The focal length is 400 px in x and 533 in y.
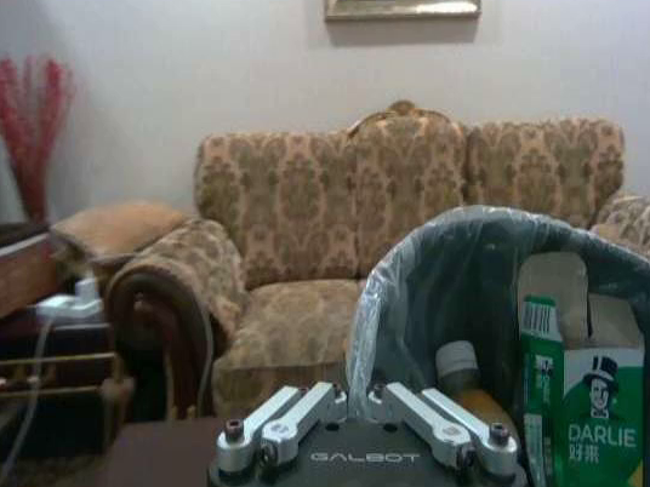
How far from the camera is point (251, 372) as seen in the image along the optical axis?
1.269 metres

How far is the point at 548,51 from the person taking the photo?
208.8cm

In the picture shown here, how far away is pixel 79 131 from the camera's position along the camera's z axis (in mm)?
2046

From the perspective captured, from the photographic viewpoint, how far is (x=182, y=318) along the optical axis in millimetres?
1283

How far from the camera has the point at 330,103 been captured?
2.085 meters

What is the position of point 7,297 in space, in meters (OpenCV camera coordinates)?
(-1.109, 0.142, 1.389)

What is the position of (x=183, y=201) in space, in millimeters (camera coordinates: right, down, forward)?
(-752, -167, 2115)

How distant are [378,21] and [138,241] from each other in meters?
1.416

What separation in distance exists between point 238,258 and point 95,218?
622 millimetres

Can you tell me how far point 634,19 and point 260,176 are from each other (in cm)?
208.7

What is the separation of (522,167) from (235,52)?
1469mm

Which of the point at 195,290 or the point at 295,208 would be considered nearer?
the point at 195,290

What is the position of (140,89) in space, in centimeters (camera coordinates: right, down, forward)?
(-94.6, -59.4, 203.4)

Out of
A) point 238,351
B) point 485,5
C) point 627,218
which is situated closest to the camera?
point 238,351

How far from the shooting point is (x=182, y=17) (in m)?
1.998

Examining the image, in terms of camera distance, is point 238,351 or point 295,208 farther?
point 295,208

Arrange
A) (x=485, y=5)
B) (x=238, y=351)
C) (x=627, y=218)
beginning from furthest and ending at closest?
(x=485, y=5)
(x=627, y=218)
(x=238, y=351)

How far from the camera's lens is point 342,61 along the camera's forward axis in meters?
2.060

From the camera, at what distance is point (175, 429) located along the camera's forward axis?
2.758 ft

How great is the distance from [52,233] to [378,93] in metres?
1.579

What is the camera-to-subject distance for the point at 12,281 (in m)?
1.404

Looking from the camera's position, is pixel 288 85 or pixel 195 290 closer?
pixel 195 290

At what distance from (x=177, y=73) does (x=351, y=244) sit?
1115 mm
